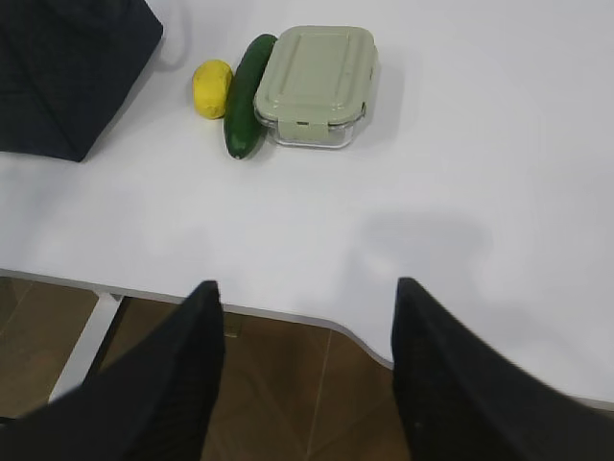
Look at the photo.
Of the two, pixel (177, 200) and pixel (476, 280), which is closest to the camera?
Pixel (476, 280).
From the camera's point of view, is pixel (585, 332) or pixel (41, 197) farther away?
Pixel (41, 197).
Find the depth of pixel (273, 232).
409 mm.
Guess how far pixel (277, 378) is from the lens.
1040 mm.
distance camera pixel (192, 244)
412 mm.
